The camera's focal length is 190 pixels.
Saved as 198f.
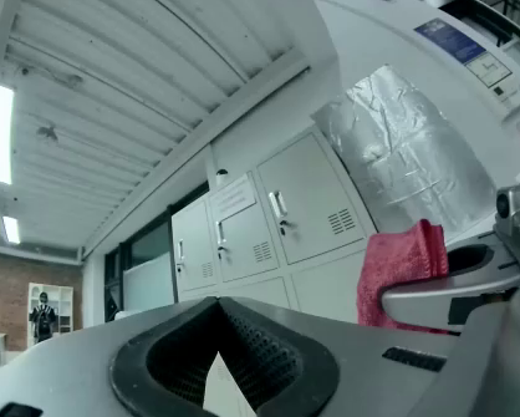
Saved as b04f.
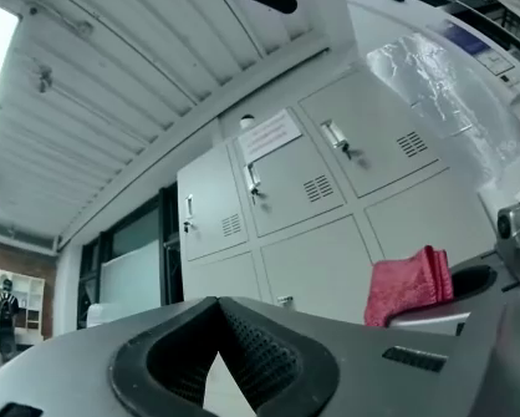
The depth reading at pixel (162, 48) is 1.01 metres.
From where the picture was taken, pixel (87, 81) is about 0.93 metres away.
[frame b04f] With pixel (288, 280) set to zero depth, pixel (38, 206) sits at 1.33 metres.
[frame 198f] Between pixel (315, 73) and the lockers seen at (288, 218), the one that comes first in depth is the lockers seen at (288, 218).
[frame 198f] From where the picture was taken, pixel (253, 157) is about 1.43 metres away.
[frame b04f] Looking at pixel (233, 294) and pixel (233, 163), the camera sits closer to pixel (233, 294).
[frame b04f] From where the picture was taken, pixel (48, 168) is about 1.39 metres away.
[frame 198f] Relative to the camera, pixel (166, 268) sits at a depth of 2.15 metres.
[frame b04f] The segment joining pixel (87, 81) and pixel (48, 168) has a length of 1.45 metres.
